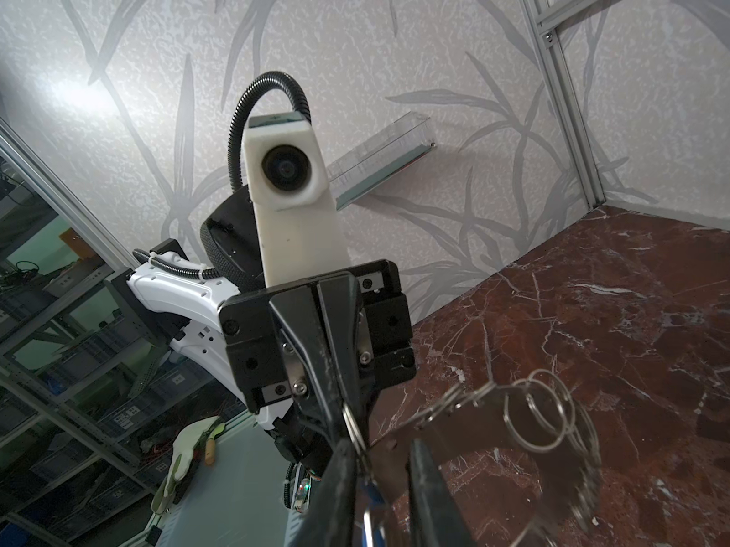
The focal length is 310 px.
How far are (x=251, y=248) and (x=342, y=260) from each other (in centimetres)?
8.6

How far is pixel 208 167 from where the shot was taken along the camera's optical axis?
0.69m

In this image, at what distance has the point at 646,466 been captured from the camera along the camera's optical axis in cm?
30.7

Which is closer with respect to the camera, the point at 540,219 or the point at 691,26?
the point at 691,26

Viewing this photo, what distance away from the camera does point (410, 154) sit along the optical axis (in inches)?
23.86

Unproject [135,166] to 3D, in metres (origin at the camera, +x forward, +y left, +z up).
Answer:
(0.682, 0.487, 0.214)

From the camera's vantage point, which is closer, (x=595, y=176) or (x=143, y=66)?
(x=143, y=66)

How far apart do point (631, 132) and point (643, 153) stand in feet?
0.14

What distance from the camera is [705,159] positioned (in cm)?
47.7

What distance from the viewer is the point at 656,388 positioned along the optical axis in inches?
13.92

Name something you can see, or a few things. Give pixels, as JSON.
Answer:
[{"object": "keyring", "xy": [468, 438]}]

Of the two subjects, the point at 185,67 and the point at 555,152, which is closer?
the point at 185,67

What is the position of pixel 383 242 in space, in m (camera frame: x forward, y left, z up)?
(0.771, -0.048, 0.072)

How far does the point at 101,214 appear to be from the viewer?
70.9cm

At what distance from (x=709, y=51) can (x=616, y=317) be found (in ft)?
1.19

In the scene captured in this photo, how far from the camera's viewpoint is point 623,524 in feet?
0.94

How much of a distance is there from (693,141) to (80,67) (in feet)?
3.62

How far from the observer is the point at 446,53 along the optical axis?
2.115 ft
